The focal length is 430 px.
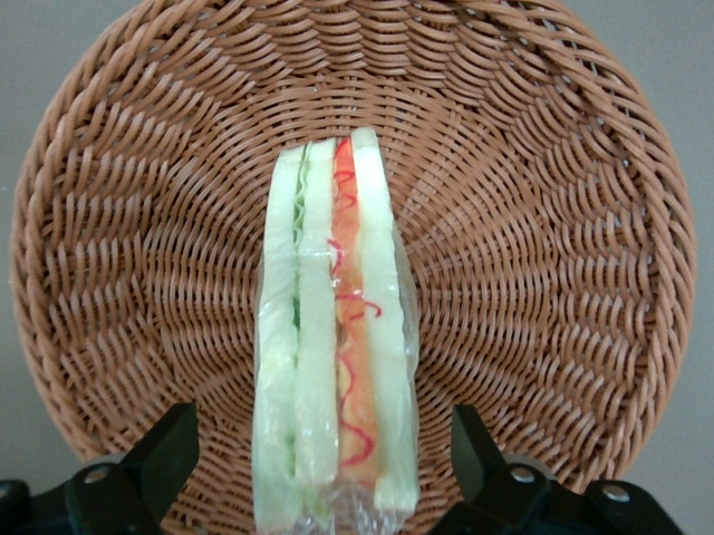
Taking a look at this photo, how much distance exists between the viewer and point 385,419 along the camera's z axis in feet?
0.423

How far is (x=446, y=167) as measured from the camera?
21.2 centimetres

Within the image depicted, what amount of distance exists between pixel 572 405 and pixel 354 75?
7.59 inches

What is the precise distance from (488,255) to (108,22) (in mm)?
224

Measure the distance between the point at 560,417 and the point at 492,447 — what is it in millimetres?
118

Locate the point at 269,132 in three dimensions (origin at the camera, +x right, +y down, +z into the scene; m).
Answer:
(-0.045, -0.070, 0.213)

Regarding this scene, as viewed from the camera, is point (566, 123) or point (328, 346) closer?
point (328, 346)

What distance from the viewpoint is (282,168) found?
0.593ft

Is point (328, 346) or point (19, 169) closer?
point (328, 346)

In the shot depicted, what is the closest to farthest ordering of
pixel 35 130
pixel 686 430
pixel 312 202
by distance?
pixel 312 202 < pixel 35 130 < pixel 686 430

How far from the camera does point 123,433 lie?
21.9 centimetres

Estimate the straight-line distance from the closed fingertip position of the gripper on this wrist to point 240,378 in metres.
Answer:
0.093

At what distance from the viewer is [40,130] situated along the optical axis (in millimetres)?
175

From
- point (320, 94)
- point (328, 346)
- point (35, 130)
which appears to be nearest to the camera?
point (328, 346)

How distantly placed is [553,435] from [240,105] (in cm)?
22.5

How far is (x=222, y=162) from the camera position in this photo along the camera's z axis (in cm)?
21.7

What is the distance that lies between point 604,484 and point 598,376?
11.9cm

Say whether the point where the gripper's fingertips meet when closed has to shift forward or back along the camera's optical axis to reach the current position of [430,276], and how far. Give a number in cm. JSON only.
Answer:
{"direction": "forward", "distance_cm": 5.9}

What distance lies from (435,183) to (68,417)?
0.682 feet

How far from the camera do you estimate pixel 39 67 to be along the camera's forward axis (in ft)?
0.729

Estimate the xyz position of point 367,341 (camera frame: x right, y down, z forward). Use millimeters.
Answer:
(2, 22, 138)

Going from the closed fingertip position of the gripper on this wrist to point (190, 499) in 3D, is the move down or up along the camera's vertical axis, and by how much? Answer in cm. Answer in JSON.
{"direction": "down", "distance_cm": 6.6}

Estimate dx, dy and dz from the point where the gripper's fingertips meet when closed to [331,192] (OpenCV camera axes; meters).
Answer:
(0.001, -0.083, 0.001)

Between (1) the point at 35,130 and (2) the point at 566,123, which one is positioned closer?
(2) the point at 566,123

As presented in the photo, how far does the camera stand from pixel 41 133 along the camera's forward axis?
6.89 inches

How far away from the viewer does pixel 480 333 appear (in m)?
0.227

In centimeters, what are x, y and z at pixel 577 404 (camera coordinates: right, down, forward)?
(10.6, 6.4, 21.0)
